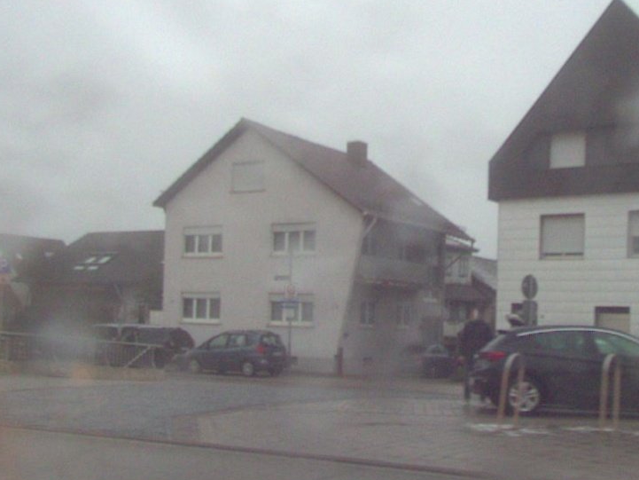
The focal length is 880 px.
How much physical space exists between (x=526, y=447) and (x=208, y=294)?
94.8 feet

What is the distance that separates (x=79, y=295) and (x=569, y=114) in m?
39.2

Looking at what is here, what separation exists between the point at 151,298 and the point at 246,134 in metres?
14.2

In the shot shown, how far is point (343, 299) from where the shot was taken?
34174 millimetres

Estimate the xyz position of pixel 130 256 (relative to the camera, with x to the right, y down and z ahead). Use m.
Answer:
(-12.28, 1.15, 58.74)

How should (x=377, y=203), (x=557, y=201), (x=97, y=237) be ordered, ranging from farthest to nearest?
1. (x=97, y=237)
2. (x=377, y=203)
3. (x=557, y=201)

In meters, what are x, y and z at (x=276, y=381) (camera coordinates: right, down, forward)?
(-1.51, 5.00, 32.05)

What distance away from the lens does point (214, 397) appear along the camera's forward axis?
54.0 ft

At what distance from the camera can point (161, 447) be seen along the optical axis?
10486 millimetres

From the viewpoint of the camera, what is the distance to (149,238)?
202 ft

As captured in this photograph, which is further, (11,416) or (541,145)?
(541,145)

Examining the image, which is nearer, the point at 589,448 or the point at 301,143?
the point at 589,448

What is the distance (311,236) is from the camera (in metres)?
35.7

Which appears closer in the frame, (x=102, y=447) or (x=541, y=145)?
(x=102, y=447)

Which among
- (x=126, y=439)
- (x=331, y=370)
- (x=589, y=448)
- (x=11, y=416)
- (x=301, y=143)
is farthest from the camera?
(x=301, y=143)

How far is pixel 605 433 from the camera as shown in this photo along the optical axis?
11490mm

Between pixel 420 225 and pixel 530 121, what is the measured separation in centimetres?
855

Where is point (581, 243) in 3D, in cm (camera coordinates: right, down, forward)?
(896, 13, 2976)

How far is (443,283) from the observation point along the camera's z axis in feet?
139

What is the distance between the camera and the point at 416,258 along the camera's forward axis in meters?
40.1

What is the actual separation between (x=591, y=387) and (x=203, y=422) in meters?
5.95

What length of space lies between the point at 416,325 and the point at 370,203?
6738 millimetres

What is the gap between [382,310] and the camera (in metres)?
37.5
